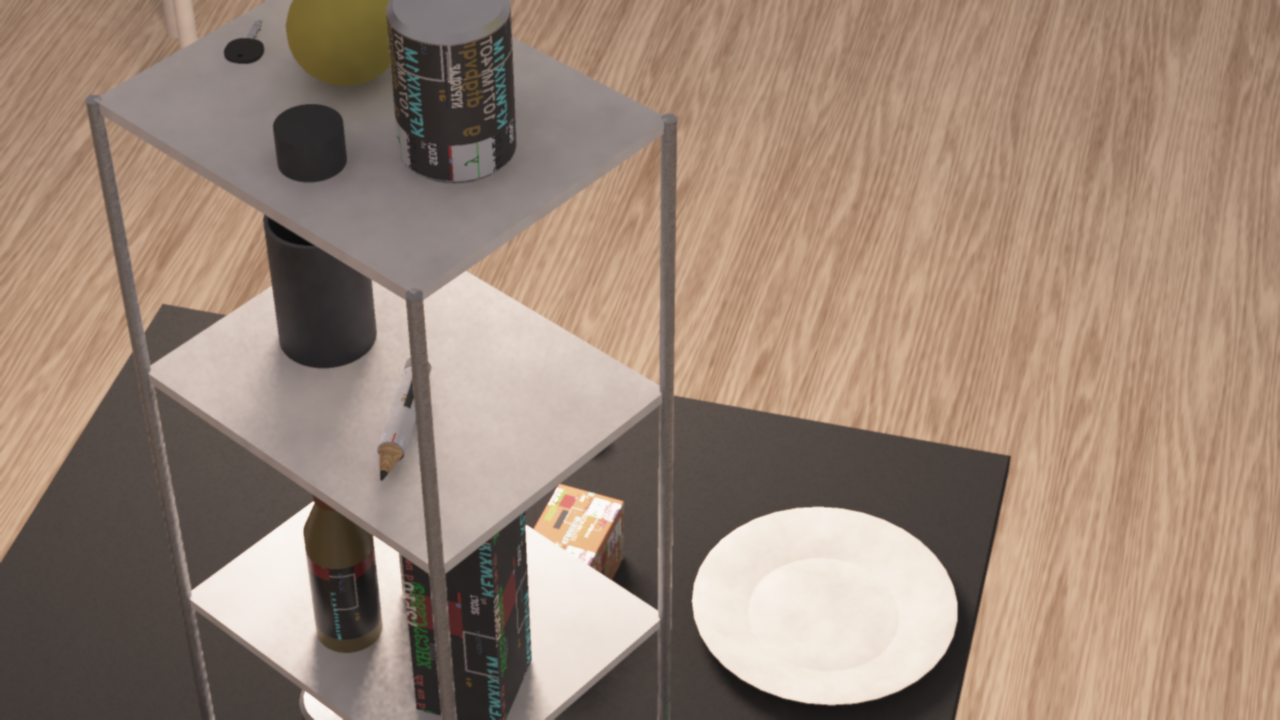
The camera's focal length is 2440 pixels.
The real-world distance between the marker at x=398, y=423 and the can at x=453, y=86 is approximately 30 centimetres.
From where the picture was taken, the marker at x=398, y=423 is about 166 centimetres away.
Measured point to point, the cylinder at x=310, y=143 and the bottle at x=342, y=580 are 42 centimetres apart.
